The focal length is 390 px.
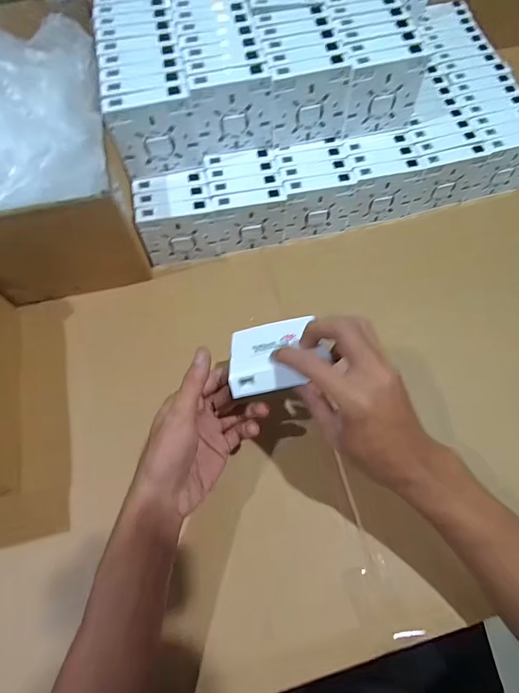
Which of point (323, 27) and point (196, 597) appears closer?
point (196, 597)

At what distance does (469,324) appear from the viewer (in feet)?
1.967

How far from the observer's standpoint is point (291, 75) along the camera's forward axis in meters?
0.405

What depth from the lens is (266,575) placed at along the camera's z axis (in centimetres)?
37.3

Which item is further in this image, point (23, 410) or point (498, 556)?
point (23, 410)

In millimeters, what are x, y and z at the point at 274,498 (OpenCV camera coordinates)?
(15, 153, 399)

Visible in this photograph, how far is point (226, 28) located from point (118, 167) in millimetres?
194

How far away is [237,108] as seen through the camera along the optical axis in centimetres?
42.6

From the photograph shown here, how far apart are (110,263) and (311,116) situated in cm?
28.6

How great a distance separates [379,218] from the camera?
1.744ft

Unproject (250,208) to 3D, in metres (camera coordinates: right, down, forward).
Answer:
(-0.010, -0.160, 0.454)

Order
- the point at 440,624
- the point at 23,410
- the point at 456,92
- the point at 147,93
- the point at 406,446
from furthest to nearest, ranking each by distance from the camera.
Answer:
the point at 456,92 > the point at 23,410 > the point at 147,93 > the point at 440,624 > the point at 406,446

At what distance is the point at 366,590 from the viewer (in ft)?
1.197

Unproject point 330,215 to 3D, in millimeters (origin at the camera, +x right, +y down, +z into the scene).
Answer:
(92, -169, 501)

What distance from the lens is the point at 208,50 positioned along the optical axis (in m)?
0.415

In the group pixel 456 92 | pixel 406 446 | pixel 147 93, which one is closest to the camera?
pixel 406 446

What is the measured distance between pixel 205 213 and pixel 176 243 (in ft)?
0.197

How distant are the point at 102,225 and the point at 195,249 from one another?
12.9cm

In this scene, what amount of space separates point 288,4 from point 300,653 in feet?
2.191

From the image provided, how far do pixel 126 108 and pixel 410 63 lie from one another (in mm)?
301

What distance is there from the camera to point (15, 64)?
44.0 cm

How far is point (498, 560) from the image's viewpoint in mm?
288

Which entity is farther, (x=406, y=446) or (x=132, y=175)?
(x=132, y=175)
